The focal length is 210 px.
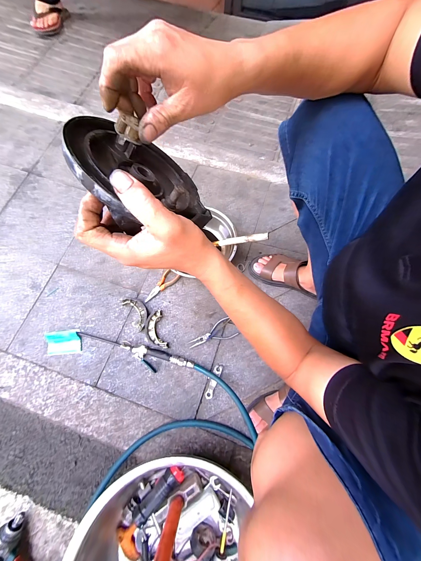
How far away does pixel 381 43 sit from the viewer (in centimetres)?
24.8

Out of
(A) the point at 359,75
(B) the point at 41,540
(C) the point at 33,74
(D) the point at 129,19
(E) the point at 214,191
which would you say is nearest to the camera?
(A) the point at 359,75

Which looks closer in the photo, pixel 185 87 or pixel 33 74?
pixel 185 87

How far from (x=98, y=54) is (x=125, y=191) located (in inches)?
54.24

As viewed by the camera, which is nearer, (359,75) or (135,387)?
(359,75)

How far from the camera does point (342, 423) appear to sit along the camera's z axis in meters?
0.203

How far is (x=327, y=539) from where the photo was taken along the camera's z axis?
16.8cm

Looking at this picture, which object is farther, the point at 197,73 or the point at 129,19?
the point at 129,19

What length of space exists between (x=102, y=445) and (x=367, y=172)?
0.850 m

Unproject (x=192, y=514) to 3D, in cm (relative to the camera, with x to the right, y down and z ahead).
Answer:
(-4.3, 55.6, 50.5)

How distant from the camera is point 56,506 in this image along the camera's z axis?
525 millimetres

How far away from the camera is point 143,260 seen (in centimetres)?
20.8

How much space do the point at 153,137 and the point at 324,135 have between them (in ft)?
0.843

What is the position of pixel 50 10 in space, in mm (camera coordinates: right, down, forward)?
(-741, -1252, 988)

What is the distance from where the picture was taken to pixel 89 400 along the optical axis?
0.607 meters

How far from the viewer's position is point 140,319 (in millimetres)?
657

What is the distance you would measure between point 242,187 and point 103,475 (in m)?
0.988

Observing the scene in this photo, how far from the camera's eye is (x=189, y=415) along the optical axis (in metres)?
0.590

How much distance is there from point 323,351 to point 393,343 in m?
0.119

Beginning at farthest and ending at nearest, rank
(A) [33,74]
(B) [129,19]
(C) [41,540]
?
(B) [129,19], (A) [33,74], (C) [41,540]

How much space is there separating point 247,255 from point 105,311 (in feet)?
1.658

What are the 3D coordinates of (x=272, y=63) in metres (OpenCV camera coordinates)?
(0.066, -0.233, 0.228)

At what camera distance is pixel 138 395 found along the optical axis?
0.607 m
